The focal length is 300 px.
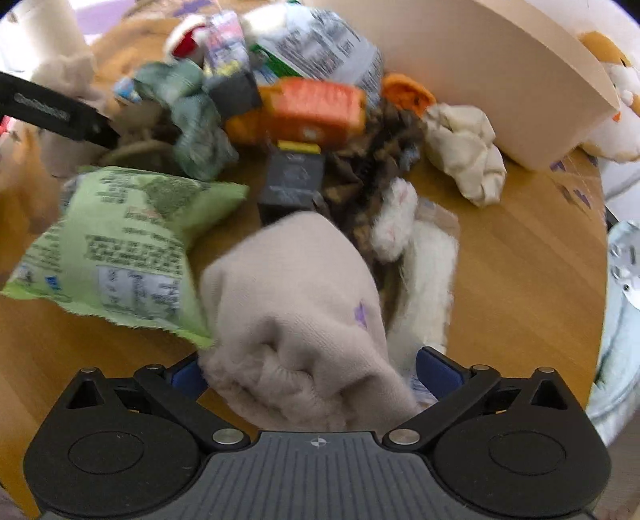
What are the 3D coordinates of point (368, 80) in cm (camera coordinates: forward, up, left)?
(15.9, 12.8, -2.9)

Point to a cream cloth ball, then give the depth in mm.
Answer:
(464, 159), 163 mm

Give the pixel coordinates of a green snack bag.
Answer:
(119, 248)

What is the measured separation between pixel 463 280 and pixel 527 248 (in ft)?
0.234

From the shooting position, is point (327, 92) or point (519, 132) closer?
point (327, 92)

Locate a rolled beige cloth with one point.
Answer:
(303,312)

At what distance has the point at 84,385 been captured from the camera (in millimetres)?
63

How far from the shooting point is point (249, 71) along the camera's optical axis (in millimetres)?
111

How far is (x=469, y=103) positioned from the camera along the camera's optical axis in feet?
0.604

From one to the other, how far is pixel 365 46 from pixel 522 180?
170 mm

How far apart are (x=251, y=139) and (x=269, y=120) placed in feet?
0.067

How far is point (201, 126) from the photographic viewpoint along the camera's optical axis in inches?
5.05

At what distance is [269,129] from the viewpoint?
0.487ft

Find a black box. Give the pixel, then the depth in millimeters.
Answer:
[291,180], 145 millimeters

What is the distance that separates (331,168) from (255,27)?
0.125 metres

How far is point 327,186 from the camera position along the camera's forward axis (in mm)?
151

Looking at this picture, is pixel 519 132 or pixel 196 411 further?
pixel 519 132

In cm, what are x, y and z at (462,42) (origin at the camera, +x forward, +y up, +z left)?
(14.0, 16.4, -9.6)

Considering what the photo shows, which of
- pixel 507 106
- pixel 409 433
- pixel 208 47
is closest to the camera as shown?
pixel 409 433

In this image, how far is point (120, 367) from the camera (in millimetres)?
142

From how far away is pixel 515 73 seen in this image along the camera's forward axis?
0.132 m

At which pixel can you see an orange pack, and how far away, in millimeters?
(315,107), 137 millimeters
